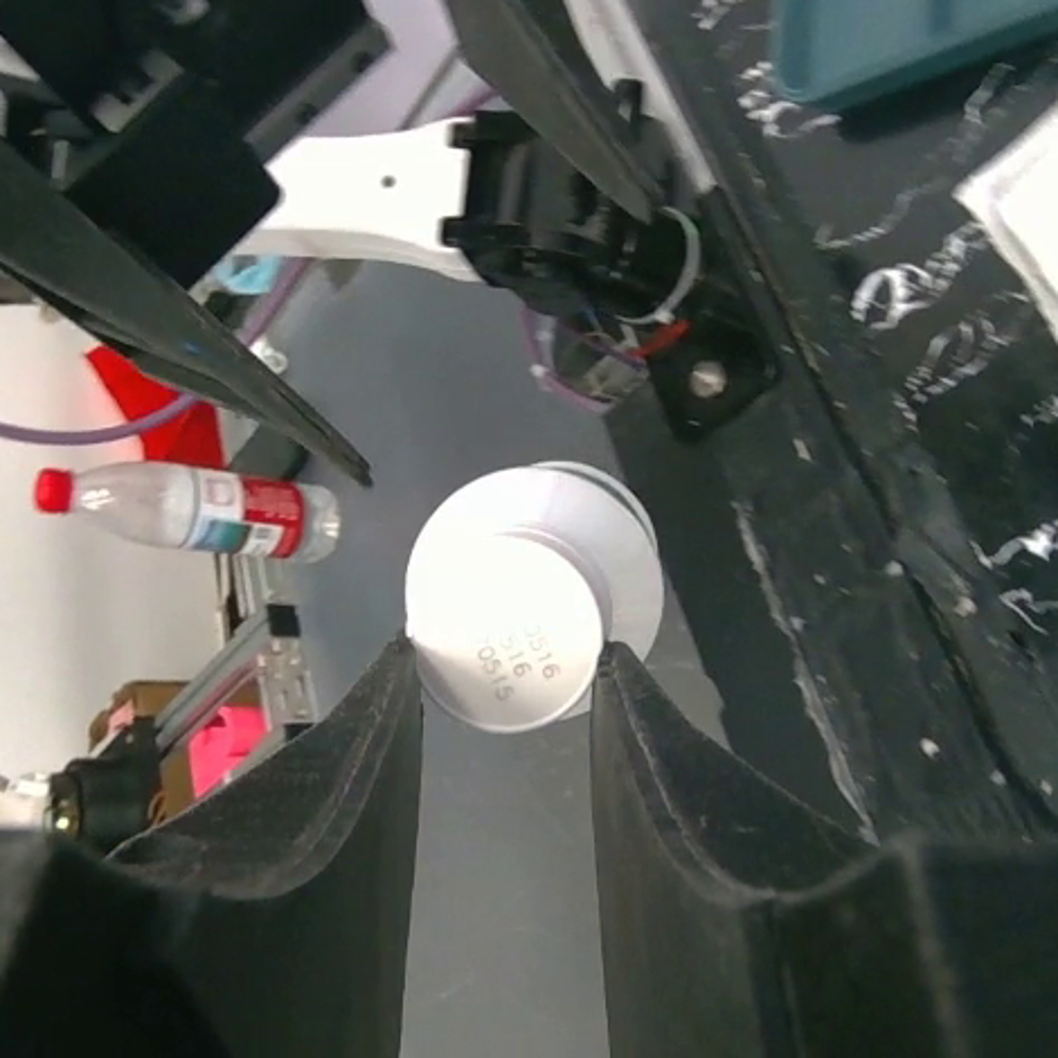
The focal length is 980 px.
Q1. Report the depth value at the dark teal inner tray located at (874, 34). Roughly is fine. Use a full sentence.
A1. Along the camera's viewing axis, the dark teal inner tray located at (874, 34) is 46 centimetres out.

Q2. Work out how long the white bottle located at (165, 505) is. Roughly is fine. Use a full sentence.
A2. In the real world, the longest dimension of the white bottle located at (165, 505) is about 23 centimetres.

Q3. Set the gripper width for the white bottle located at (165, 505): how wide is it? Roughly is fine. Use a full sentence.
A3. The estimated width of the white bottle located at (165, 505) is 6 centimetres.

